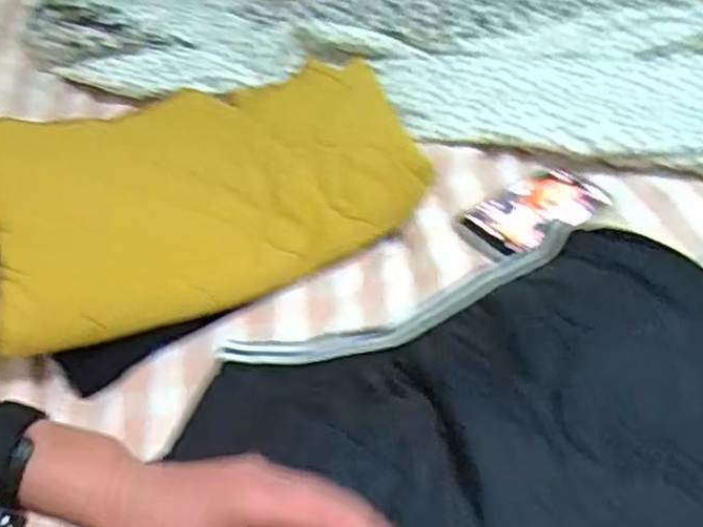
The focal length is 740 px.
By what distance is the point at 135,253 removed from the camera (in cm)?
63.6

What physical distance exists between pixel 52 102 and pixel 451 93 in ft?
1.554

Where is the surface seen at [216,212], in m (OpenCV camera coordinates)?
(-0.130, -0.049, 0.705)

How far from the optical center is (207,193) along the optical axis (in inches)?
28.14

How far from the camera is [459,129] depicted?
82.7 centimetres

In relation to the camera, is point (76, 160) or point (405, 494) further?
point (76, 160)

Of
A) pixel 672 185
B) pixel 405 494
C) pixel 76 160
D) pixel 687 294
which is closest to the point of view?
pixel 405 494

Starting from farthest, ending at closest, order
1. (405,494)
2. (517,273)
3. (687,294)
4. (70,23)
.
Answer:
(70,23) > (517,273) > (687,294) > (405,494)

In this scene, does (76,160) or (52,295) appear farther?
(76,160)

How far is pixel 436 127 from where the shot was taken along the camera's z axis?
0.834 metres

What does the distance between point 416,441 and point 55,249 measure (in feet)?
1.169

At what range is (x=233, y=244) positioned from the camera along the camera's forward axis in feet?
2.251

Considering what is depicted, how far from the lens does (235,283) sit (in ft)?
2.219

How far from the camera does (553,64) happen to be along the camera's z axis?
883 millimetres

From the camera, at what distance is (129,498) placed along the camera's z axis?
378 millimetres

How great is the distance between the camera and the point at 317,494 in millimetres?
388

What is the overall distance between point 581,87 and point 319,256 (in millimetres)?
375

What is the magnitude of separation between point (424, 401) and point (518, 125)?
422mm

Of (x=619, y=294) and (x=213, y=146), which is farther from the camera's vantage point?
(x=213, y=146)

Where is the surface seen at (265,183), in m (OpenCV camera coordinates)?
(-0.084, -0.078, 0.711)

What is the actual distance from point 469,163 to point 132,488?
55.9 centimetres

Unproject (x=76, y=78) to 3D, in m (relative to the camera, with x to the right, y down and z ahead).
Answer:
(-0.348, -0.235, 0.920)

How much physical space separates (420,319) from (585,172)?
30.8 cm
